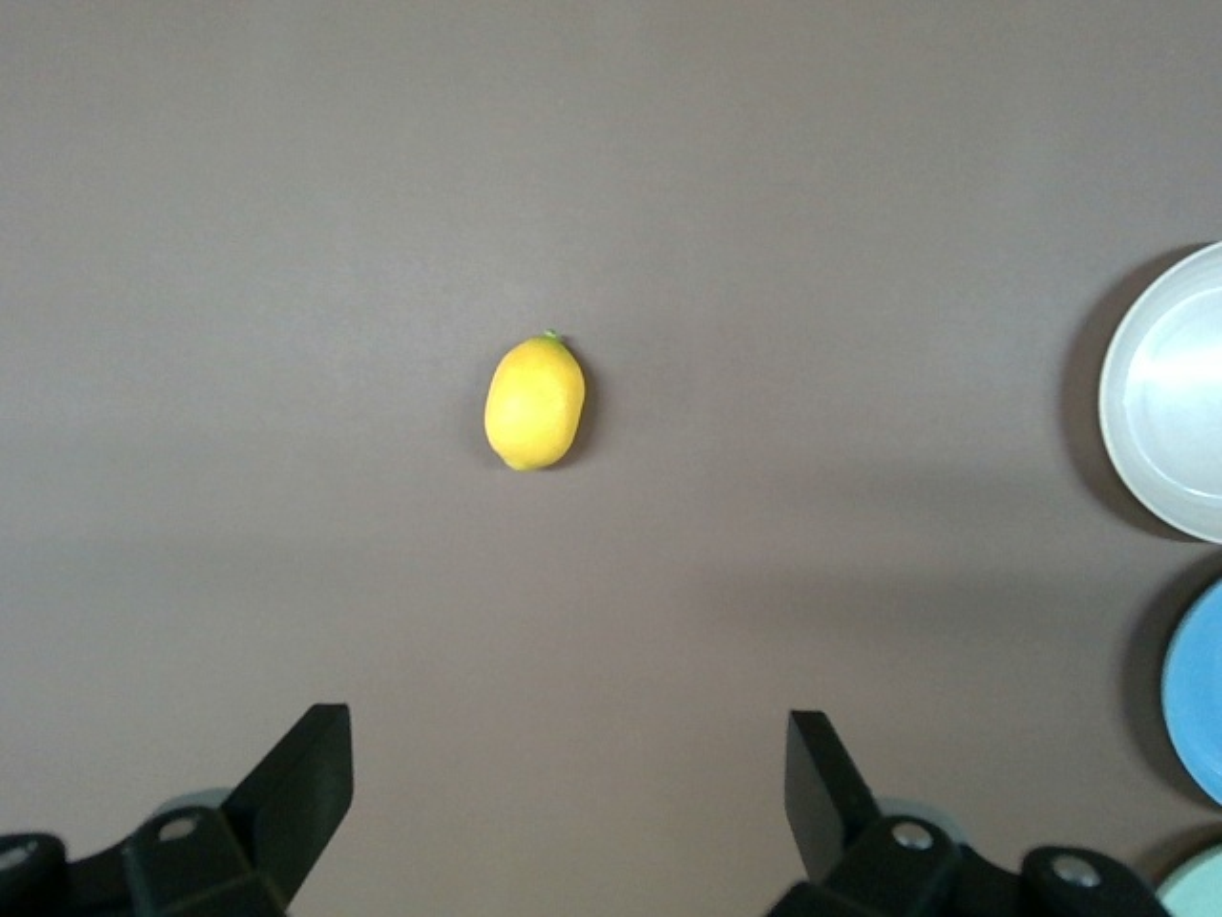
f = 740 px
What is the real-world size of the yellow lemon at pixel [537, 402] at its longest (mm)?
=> Best guess, 93 millimeters.
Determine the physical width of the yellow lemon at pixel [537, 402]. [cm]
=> Just about 6.1 centimeters.
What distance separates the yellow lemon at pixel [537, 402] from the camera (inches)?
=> 18.4 inches or so.
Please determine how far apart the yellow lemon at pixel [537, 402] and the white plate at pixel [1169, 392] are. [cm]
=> Just about 41.3 centimeters.
